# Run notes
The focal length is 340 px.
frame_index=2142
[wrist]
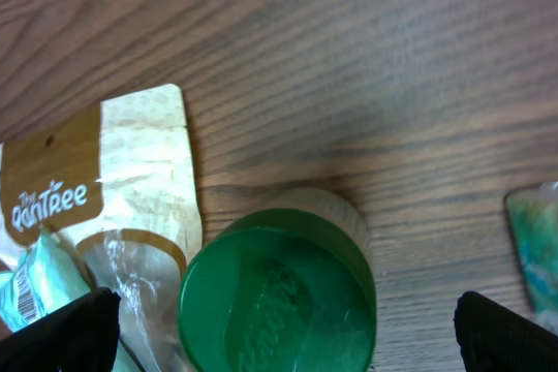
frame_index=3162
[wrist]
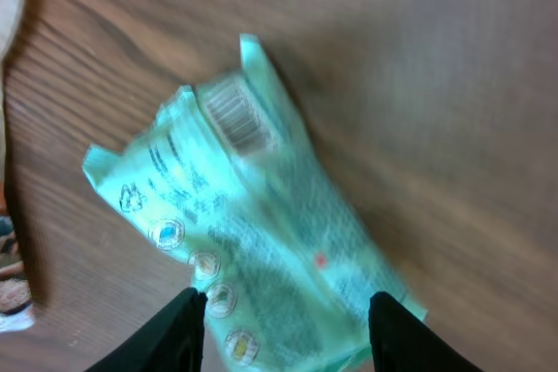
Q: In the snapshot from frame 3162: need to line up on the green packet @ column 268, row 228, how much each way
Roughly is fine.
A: Left: 10mm; up: 6mm.
